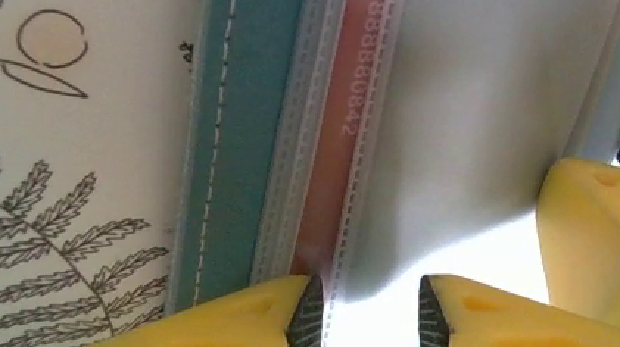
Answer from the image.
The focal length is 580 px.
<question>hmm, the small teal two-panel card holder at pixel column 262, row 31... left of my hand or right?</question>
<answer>left</answer>
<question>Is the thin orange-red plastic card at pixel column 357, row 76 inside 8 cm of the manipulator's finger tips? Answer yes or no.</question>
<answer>yes</answer>
